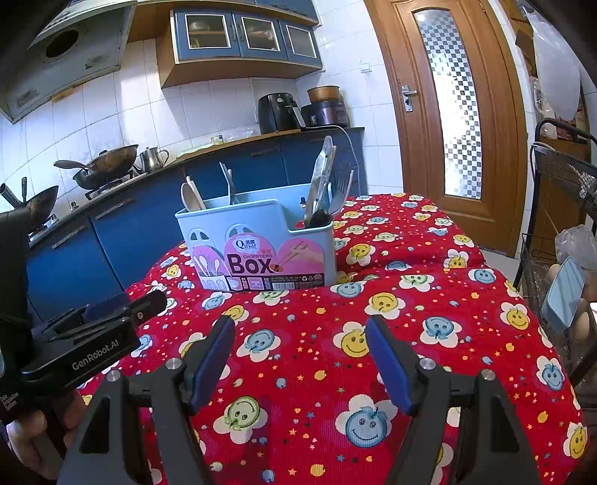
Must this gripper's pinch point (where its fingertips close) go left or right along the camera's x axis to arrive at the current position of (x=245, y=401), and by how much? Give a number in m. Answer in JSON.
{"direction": "left", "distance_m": 0.042}

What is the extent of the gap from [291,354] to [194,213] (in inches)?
7.31

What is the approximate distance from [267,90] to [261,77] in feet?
0.394

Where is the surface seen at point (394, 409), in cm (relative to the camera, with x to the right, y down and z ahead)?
(6.2, 9.8, 11.6)

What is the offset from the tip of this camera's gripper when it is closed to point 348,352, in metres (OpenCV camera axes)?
(0.038, 0.038, 0.040)

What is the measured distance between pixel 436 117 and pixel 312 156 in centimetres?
82.3

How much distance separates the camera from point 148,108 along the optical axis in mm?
852

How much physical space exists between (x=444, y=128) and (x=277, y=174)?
41.22 inches

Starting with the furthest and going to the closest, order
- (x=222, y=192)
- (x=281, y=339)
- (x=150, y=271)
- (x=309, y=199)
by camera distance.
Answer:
(x=222, y=192)
(x=150, y=271)
(x=309, y=199)
(x=281, y=339)

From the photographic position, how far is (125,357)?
0.644 ft

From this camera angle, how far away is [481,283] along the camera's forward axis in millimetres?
191

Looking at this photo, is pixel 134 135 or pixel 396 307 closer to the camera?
pixel 396 307

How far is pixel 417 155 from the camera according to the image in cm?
121.1

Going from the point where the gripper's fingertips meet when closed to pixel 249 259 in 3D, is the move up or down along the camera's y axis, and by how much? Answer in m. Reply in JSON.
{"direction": "up", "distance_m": 0.036}

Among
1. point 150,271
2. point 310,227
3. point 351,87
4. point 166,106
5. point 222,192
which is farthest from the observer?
point 351,87

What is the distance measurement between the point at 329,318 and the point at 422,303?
91mm

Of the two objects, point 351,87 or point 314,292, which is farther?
point 351,87

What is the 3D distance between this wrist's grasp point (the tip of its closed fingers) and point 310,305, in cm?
10.2

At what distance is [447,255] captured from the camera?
26.3 cm

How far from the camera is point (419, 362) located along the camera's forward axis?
0.236 feet

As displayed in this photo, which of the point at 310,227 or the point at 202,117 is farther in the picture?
the point at 202,117

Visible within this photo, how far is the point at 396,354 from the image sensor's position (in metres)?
0.079

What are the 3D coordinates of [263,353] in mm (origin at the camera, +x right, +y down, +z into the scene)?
(-31, 82, 186)

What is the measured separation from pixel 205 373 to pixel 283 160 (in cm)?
106.5

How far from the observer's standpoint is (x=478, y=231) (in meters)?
1.131

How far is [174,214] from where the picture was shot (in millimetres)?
717

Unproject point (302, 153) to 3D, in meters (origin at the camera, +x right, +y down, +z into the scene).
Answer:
(0.016, -0.539, 1.082)
